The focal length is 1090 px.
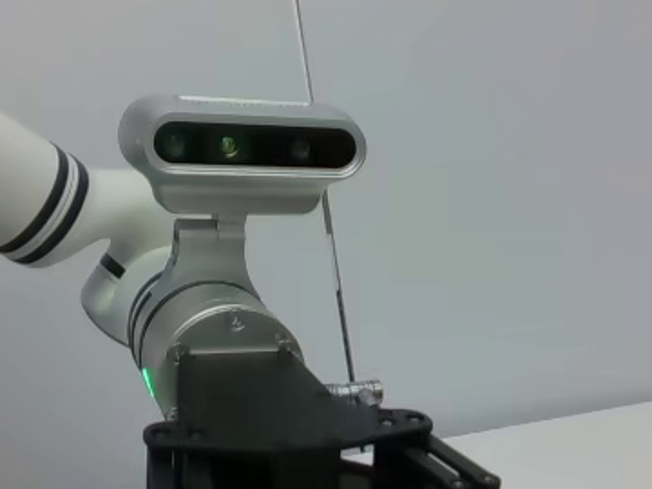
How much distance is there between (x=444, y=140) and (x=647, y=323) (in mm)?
219

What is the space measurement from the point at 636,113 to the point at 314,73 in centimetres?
25.2

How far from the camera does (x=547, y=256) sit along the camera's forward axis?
2.790 ft

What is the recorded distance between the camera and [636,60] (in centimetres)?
84.3

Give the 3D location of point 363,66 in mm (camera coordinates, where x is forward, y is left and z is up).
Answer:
(818, -28, 133)

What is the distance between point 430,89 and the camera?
82.6 cm

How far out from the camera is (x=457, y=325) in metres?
0.847

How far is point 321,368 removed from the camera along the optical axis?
837 millimetres

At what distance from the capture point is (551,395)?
0.861 m

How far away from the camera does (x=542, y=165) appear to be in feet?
2.765

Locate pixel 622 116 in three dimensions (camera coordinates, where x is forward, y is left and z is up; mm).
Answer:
(847, -229, 99)

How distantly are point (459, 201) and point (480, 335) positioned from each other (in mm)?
106

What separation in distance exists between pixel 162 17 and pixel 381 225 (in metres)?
0.222

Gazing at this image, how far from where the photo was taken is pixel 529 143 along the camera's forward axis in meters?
0.840

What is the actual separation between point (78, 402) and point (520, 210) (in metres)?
0.364

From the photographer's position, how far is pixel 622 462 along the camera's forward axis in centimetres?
71.1

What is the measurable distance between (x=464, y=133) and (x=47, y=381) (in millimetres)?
362

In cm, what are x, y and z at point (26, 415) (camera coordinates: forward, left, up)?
(81.0, 22.0, -12.6)
